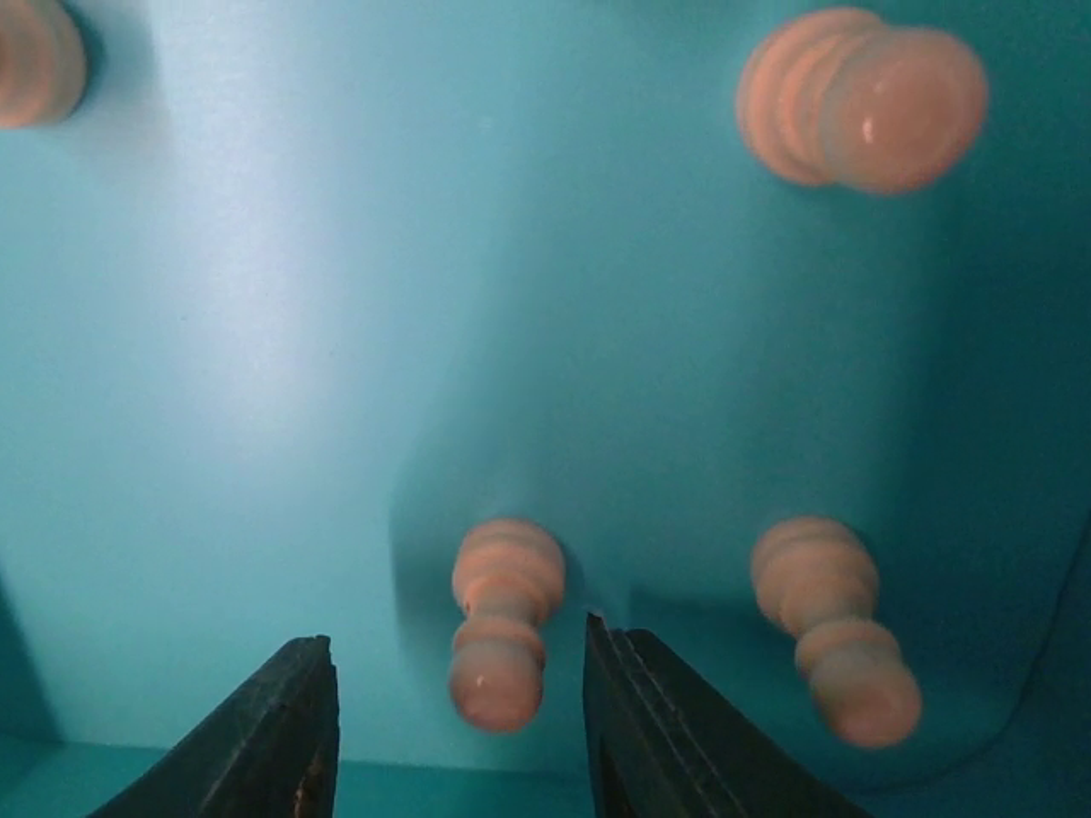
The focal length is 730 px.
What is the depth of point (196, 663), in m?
0.12
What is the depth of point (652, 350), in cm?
9.1
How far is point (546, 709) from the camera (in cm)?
11.9
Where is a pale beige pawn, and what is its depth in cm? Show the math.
Position in the image: (815, 575)
Opposite edges: (781, 524), (904, 738)
Apparent size = √((904 − 781)² + (738 − 524)²) = 247 px
Actual size ≈ 2.9 cm
Depth = focal length × actual size / apparent size = 730 × 2.9 / 247 = 8.6 cm
